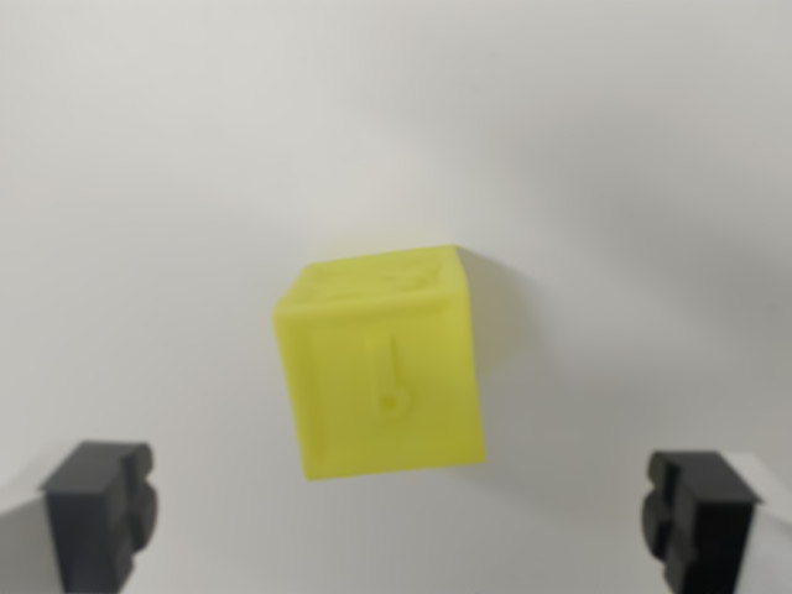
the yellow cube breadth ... 51 millimeters
